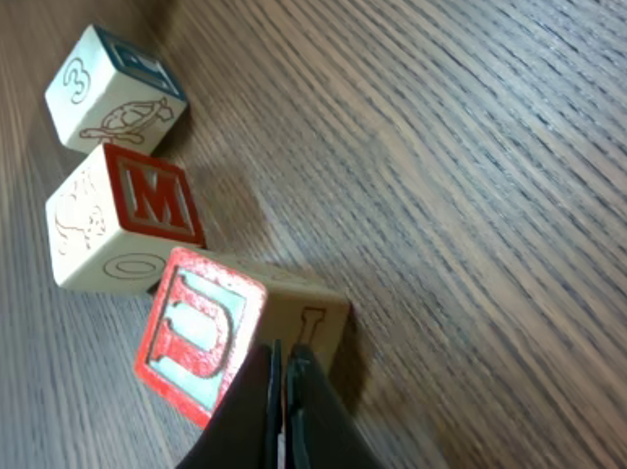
How far up or down in the gripper frame must the TCP shift to be aligned with the red-marked cube at pixel [119, 208], in mm? A rough figure will do. Count up as positive.
8

side-to-side offset of the red-marked cube at pixel [119, 208] from fingertips
In mm, please. A rough figure will do. Positive means left.
42

How far forward along the approach axis does the red-marked cube at pixel [119, 208] sit relative to the gripper's fingertips, in mm? A rough figure will do.
46

